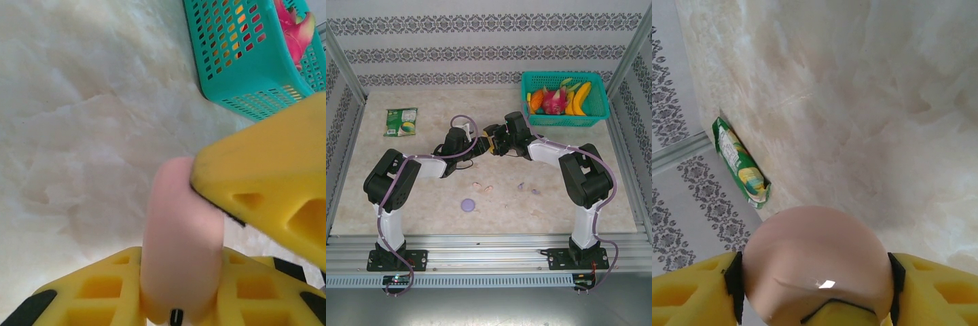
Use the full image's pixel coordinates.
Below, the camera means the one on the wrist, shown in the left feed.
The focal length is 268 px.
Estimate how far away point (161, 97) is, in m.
0.249
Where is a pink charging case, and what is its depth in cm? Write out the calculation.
Position in the image: (181, 225)
Edges: (177, 308), (190, 157)
Size in pixels = √((190 − 177)² + (308 − 157)²) = 152 px
Physical size ≈ 3.8 cm
Distance from the camera = focal length × physical size ÷ size in pixels = 268 × 3.8 ÷ 152 = 6.7 cm
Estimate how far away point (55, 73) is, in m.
0.169
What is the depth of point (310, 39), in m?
0.342
